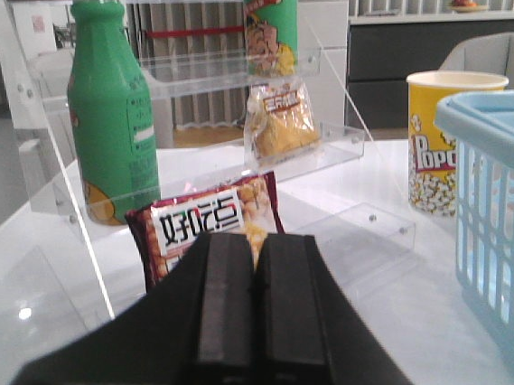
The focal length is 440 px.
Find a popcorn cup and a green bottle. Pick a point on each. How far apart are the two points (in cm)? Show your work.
Popcorn cup: pixel (432, 147), depth ~ 57.2 cm
Green bottle: pixel (108, 93), depth ~ 34.5 cm
Offset across the image ~ 34.2 cm
Depth offset = 57.2 - 34.5 = 22.7 cm
Straight-line distance = sqrt(offset across the image**2 + depth offset**2) = sqrt(34.2**2 + 22.7**2) = 41.0 cm
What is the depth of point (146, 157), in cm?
37.8
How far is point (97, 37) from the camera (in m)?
0.342
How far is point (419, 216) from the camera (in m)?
0.604
